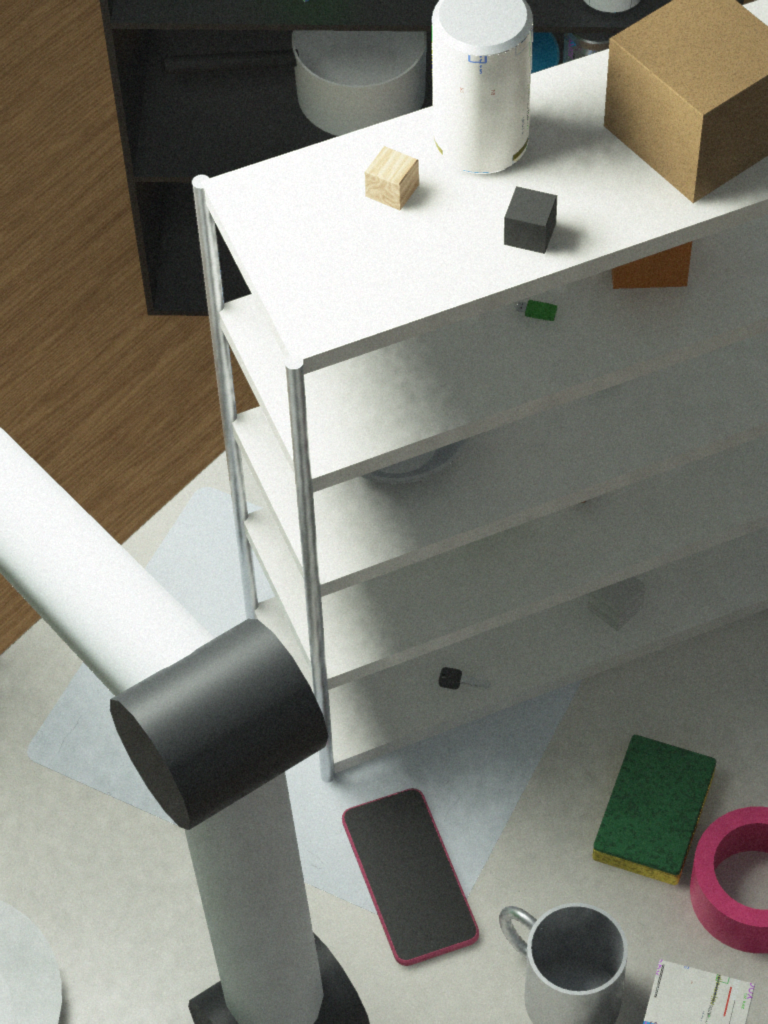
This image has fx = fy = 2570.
[INFO] camera proximity the spot at pixel <644, 175> vs the sponge at <654, 809>: The spot at pixel <644, 175>.
[INFO] the block at <530, 219> depth estimate: 1.70 metres.
[INFO] the can at <481, 82> depth value: 1.69 metres.
